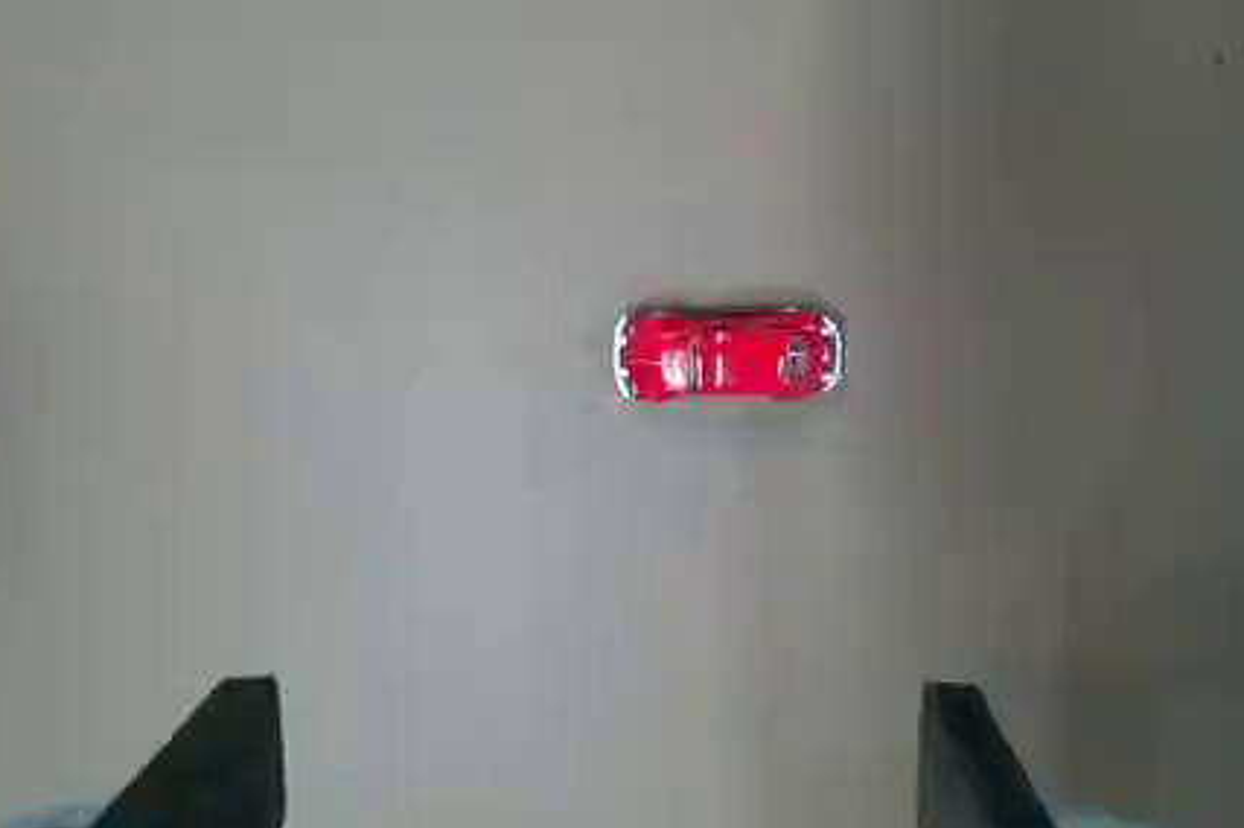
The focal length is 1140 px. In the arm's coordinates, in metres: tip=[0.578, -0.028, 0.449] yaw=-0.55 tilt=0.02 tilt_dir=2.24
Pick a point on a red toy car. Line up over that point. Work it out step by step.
Red toy car: at (677, 351)
Where the gripper would land: (678, 336)
Error right in the image ≈ -0.001 m
Error up in the image ≈ -0.008 m
Image right, in the arm's axes = (cos(yaw), sin(yaw)) = (cos(-0.55), sin(-0.55)) = (0.853, -0.523)
Image up, in the arm's axes = (-sin(yaw), cos(yaw)) = (0.523, 0.853)
Move = error right × image right + error up × image up = -0.001 × (0.853, -0.523) + (-0.008) × (0.523, 0.853) = (-0.005, -0.006) m
Target = tip + move = (0.578, -0.028) + (-0.005, -0.006) = (0.573, -0.034) m
Distance to move = √((-0.005)² + (-0.006)²) = 0.008 m
Lined up before moving (within 0.02 m)? 0.008 < 0.02, so yes
